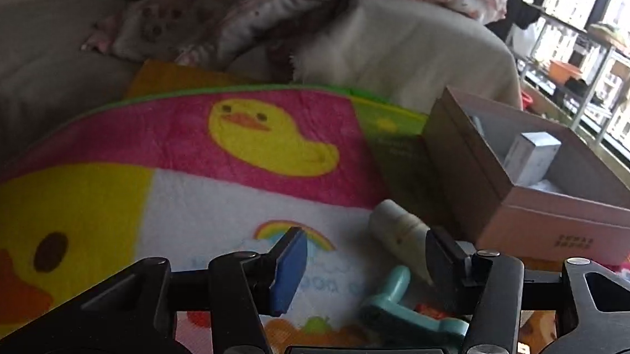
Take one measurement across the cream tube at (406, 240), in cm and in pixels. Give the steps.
Physical size ≈ 3.0 cm
Edges: (394, 256), (423, 222)
Apparent size = sqrt((423 - 394)^2 + (256 - 222)^2) = 45 px
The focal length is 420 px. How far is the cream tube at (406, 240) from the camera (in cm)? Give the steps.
Distance = focal length * physical size / apparent size = 420 * 3.0 / 45 = 28.0 cm
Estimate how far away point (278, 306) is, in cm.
9.4
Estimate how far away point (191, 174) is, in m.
0.272
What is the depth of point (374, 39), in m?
0.509
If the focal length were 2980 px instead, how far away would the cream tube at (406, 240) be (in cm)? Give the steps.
Distance = focal length * physical size / apparent size = 2980 * 3.0 / 45 = 198.7 cm
